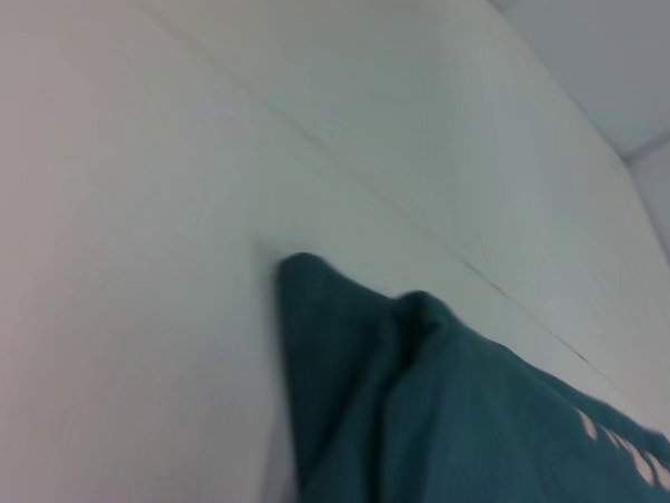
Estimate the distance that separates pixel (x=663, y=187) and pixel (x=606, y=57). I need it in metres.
Around 0.235m.
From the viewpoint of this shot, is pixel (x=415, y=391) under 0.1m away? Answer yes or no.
No.
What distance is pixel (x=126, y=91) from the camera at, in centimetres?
I'd estimate 25.8cm.
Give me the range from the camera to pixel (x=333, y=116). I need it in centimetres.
Roughly 38.8cm.
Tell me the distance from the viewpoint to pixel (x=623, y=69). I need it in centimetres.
Roughly 100.4cm from the viewpoint.
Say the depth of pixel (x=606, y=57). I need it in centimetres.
Looks like 98.8cm.
